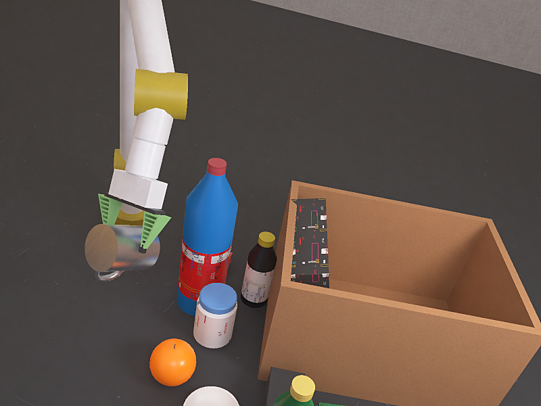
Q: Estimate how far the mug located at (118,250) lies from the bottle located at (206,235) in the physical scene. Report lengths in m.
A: 0.166 m.
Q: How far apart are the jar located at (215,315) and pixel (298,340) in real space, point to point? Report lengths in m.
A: 0.148 m.
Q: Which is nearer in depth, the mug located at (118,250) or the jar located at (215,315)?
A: The mug.
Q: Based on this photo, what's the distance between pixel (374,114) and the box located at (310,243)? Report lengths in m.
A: 1.175 m.
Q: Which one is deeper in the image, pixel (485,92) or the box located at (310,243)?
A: Pixel (485,92).
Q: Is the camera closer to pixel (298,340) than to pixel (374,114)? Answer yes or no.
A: Yes.
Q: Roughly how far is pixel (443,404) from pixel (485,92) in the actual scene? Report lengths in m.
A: 1.869 m.
